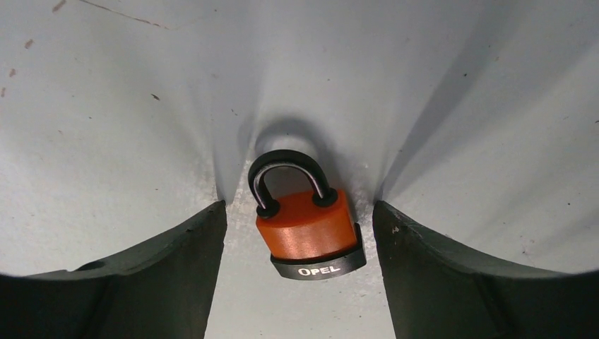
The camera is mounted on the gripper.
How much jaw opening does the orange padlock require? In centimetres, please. 4.1 cm.
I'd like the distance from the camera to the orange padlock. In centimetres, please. 13.0 cm.
